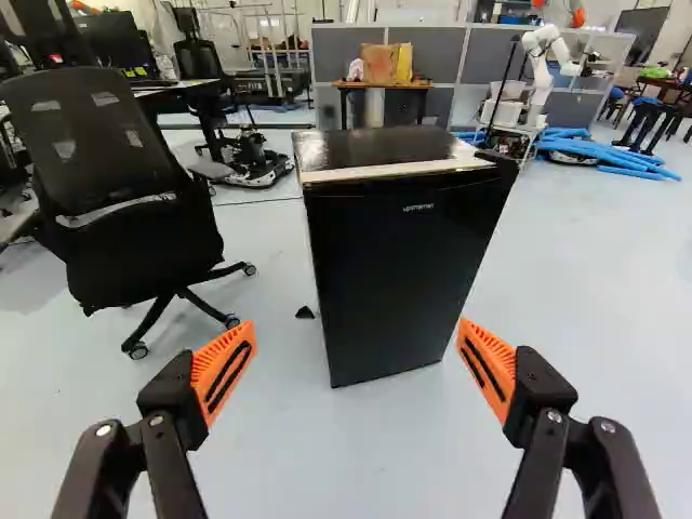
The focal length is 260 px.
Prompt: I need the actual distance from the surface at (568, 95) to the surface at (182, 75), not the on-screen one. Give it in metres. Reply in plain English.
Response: Around 4.03 meters, point to point.

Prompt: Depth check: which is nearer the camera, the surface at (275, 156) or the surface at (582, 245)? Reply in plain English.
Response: Pretty sure it's the surface at (582, 245).

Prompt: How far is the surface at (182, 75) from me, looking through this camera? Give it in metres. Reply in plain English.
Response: About 2.20 meters from the camera.

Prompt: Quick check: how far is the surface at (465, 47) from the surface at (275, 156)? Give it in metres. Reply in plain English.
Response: Best guess: 2.29 meters.

